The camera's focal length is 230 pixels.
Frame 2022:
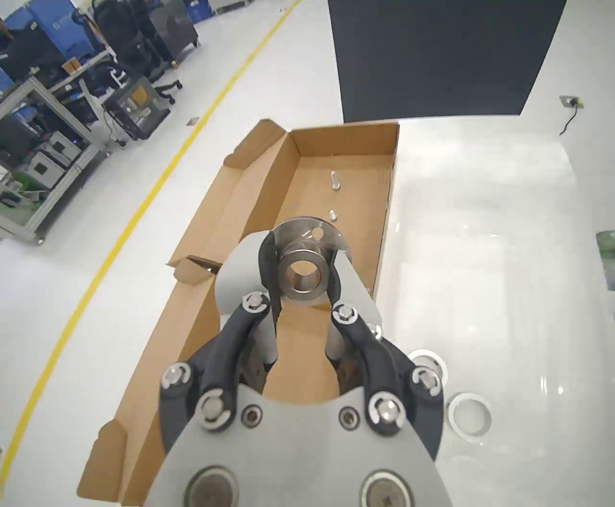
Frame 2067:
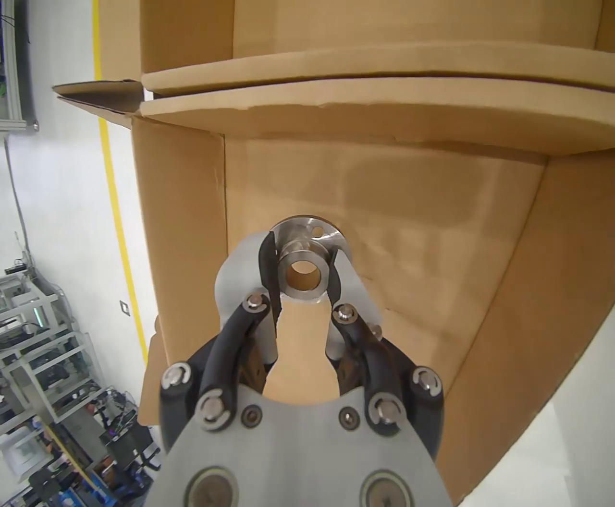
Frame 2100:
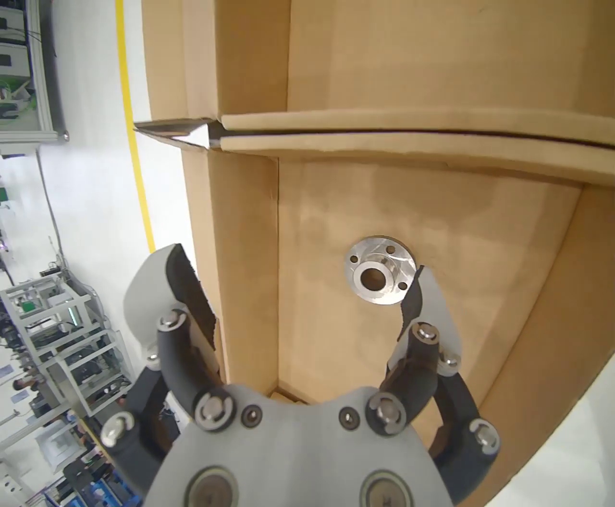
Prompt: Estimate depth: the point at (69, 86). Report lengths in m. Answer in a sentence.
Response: That's 1.61 metres.

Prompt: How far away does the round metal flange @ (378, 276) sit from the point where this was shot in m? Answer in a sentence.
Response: It's 0.18 metres away.

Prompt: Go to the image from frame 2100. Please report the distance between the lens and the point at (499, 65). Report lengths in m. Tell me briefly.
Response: 0.11 metres.

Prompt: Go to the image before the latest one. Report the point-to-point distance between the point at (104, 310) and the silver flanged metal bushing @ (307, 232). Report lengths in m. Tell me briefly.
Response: Roughly 2.77 metres in a straight line.

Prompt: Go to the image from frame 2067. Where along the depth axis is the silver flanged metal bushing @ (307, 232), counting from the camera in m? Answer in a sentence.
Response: I'd say 0.13 metres.

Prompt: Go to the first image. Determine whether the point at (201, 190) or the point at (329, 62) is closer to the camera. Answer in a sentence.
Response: That would be the point at (201, 190).

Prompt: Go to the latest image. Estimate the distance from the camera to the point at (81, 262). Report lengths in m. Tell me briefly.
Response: Maybe 2.65 metres.

